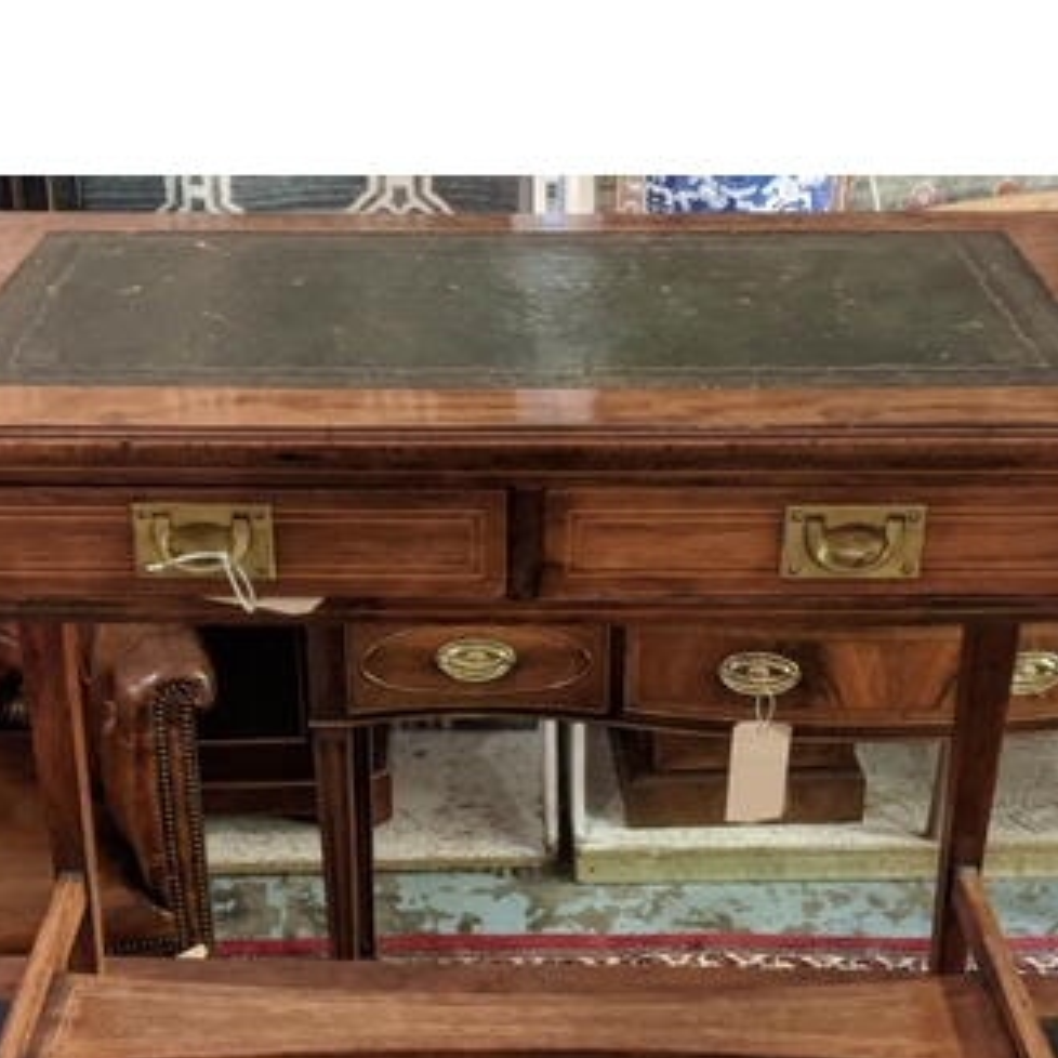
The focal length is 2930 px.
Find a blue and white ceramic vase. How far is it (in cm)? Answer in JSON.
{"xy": [741, 193], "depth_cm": 262.7}
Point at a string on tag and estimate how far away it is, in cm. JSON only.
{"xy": [228, 572], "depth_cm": 151.9}
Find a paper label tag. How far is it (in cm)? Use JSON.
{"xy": [277, 605], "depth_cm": 153.8}
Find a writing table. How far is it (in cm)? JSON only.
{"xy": [530, 579], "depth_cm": 153.1}
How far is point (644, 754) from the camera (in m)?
2.852
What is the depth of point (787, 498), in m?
1.510
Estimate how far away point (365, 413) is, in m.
1.492
